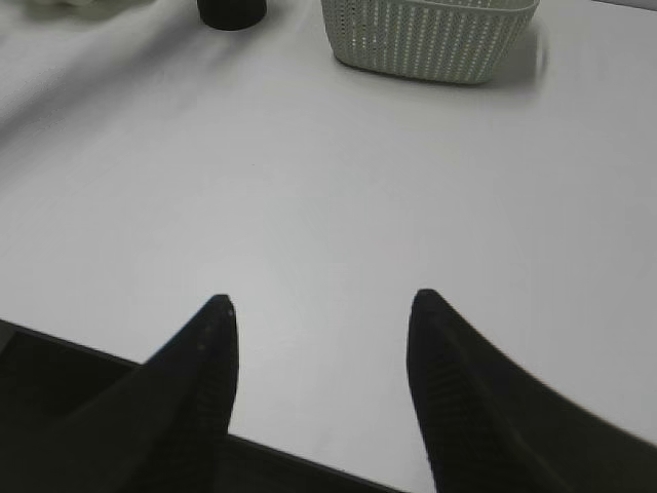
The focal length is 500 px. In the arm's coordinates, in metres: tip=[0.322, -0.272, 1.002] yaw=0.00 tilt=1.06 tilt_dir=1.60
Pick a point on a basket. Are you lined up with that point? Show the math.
Basket: pixel (429, 40)
Going straight down, the gripper lands at: (342, 491)
Error right in the image ≈ 0.094 m
Error up in the image ≈ 0.363 m
Image right, in the arm's axes = (cos(yaw), sin(yaw)) = (cos(0.00), sin(0.00)) = (1.000, 0.000)
Image up, in the arm's axes = (-sin(yaw), cos(yaw)) = (0.000, 1.000)
Move = error right × image right + error up × image up = 0.094 × (1.000, 0.000) + 0.363 × (0.000, 1.000) = (0.094, 0.363) m
Goal = tip + move = (0.322, -0.272) + (0.094, 0.363) = (0.416, 0.091) m
Distance to move = √(0.094² + 0.363²) = 0.375 m
Lined up (within 0.02 m)? 0.375 ≥ 0.02, so no
